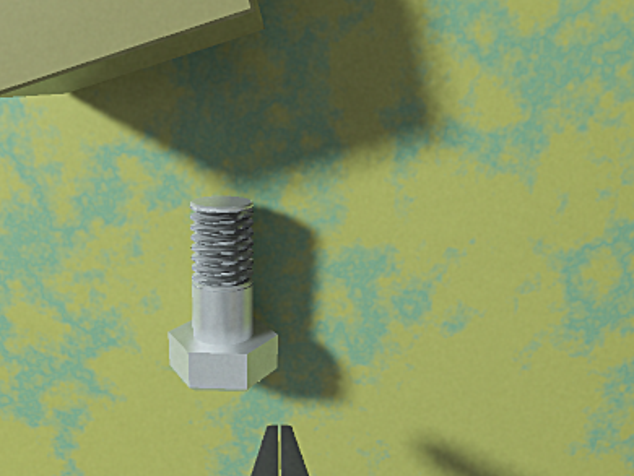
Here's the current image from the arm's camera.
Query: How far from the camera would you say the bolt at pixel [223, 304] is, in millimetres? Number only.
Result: 185
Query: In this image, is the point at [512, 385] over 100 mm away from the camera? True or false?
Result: true
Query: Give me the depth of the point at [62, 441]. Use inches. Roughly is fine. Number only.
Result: 9
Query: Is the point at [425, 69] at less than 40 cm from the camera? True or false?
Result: true
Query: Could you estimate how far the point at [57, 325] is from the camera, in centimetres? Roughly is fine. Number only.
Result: 21
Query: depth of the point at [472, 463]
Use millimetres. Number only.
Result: 231
